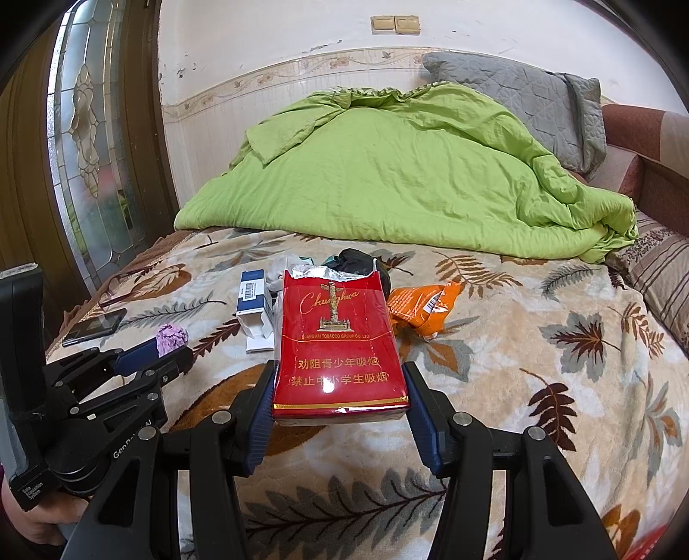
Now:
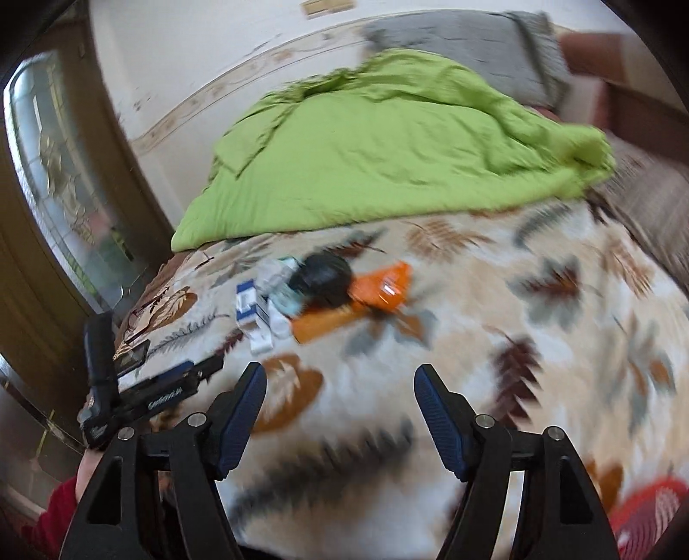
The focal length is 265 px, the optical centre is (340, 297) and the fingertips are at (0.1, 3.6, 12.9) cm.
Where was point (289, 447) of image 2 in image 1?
[285, 481]
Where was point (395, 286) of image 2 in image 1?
[440, 305]
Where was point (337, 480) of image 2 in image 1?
[349, 524]
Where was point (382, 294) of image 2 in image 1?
[421, 311]
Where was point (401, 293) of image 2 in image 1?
[444, 313]
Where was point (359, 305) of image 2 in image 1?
[392, 319]
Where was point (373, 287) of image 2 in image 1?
[413, 302]
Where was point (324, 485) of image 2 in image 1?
[331, 528]
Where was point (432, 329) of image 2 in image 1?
[468, 361]
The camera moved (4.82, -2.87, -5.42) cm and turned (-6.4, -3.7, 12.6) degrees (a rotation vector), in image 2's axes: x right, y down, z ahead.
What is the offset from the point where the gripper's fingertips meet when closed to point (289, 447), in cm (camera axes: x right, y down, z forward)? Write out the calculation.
Same point in image 1: (285, 481)
Lens distortion: too large to triangulate
Estimated depth: about 22.8 cm
Right of the camera: about -5.0 cm
Down from the camera: about 14.8 cm
Offset = (right, down, depth) - fingertips = (-5.0, 14.8, 22.8) - (0.1, 3.6, 12.9) = (-5.1, 11.2, 9.9) cm
Would the fingertips close on that exact spot? no
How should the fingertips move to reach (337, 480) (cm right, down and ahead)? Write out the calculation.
Same point in image 1: (349, 524)
Lens distortion: too large to triangulate
Estimated depth: about 19.3 cm
Right of the camera: about -0.2 cm
Down from the camera: about 16.2 cm
Offset = (right, down, depth) - fingertips = (-0.2, 16.2, 19.3) - (0.1, 3.6, 12.9) = (-0.3, 12.6, 6.4) cm
Would the fingertips close on that exact spot? no
